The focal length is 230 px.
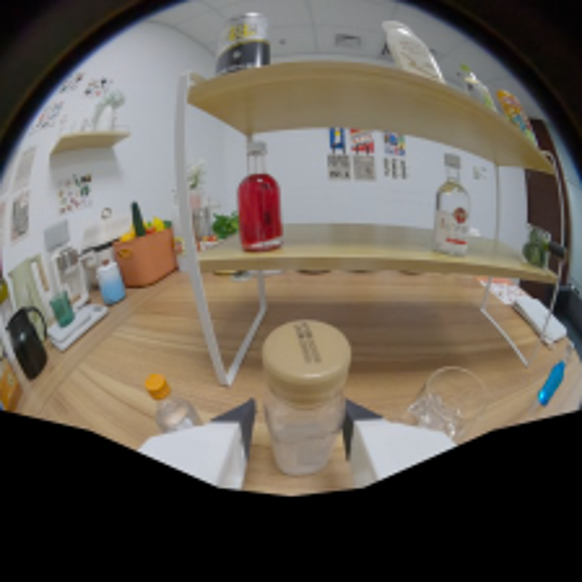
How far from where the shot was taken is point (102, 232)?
20.32 inches

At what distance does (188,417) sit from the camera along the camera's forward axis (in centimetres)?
14.3

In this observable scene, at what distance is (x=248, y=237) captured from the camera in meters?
0.19

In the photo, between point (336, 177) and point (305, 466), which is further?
point (336, 177)

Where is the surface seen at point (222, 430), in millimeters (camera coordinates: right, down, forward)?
(-30, 61, 84)

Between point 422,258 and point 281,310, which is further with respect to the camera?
point 281,310

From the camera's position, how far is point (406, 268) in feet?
0.54

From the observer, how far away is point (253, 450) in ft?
0.58

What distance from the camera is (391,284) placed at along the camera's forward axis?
0.51 metres

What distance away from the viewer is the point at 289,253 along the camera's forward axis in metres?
0.19

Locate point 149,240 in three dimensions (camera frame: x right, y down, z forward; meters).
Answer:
(-0.402, -0.149, 0.542)

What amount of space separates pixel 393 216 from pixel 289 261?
196.7 centimetres

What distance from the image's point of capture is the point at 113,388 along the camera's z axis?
228 millimetres

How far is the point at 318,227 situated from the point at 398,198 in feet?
6.00

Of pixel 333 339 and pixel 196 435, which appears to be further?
pixel 333 339

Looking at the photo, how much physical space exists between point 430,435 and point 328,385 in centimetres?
5.0

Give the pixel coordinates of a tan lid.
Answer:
(307, 357)

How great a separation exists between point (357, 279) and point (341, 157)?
62.65 inches
